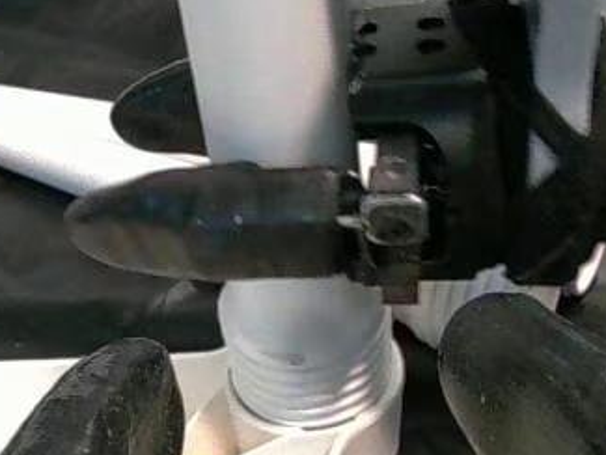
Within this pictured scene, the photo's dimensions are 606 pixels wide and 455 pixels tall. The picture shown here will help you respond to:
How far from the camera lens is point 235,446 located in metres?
0.218

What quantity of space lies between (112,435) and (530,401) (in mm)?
43

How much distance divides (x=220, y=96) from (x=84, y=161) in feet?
0.635

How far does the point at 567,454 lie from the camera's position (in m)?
0.071

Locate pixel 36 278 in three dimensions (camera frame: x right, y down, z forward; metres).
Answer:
(-0.108, 0.021, 0.298)

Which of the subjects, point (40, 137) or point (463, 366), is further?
point (40, 137)

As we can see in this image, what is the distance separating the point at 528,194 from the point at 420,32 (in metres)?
0.043

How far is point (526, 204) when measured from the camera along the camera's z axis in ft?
0.528

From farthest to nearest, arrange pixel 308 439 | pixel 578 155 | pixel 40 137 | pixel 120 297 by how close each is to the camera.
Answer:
pixel 40 137
pixel 120 297
pixel 308 439
pixel 578 155

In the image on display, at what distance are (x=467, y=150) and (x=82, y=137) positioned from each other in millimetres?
245

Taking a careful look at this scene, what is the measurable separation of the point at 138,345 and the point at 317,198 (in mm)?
67

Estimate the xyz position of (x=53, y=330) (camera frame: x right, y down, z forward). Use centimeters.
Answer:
(-9.3, 3.8, 27.1)

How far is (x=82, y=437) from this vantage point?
69mm

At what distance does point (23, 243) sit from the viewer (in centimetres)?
31.9

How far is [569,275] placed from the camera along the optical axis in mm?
168

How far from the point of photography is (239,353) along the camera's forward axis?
20.2cm

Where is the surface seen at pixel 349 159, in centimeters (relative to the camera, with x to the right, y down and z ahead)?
(1.0, -1.5, 16.9)

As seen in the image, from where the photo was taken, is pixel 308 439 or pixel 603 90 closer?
pixel 603 90

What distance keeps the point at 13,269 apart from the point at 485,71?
0.221 meters

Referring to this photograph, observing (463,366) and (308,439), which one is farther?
(308,439)

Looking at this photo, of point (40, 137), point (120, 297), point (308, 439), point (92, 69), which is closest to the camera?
point (308, 439)

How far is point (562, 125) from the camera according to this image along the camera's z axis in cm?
15.1

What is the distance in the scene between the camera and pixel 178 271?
0.164 metres
